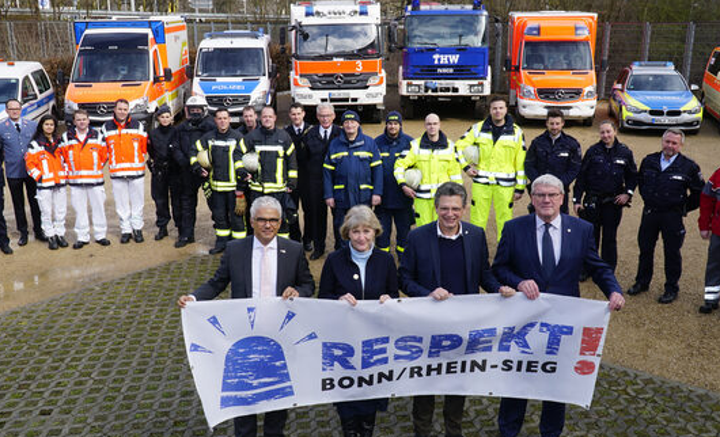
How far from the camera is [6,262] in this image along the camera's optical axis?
9.90 metres

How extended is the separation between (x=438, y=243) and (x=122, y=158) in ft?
22.5

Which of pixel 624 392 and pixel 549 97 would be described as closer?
pixel 624 392

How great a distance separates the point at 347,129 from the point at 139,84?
11.6 meters

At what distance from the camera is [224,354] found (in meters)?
4.82

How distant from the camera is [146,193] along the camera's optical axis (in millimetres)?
13842

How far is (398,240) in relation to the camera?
9.27 meters

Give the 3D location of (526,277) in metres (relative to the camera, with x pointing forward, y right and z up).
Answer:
(4.98, 1.17, -0.42)

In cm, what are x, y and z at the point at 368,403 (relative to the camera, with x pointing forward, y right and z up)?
(497, 6, -130)

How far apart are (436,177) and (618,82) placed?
14.3 meters

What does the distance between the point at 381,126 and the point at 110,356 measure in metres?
14.7

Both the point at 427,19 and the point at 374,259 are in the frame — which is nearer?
the point at 374,259

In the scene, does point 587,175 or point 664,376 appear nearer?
point 664,376

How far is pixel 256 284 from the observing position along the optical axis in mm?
4922

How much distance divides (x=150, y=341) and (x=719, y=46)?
21.9 meters

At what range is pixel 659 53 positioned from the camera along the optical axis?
1000 inches

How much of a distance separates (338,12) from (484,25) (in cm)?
419

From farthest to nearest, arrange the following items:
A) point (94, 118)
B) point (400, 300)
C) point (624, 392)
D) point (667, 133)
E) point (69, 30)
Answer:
point (69, 30), point (94, 118), point (667, 133), point (624, 392), point (400, 300)

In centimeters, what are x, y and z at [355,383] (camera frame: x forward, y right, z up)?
(493, -3, -115)

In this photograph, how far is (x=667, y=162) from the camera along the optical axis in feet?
25.9

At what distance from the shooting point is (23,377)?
642cm

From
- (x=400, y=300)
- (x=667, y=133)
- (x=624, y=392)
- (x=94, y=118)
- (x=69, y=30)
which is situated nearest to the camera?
(x=400, y=300)

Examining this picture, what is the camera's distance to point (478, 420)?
560 centimetres
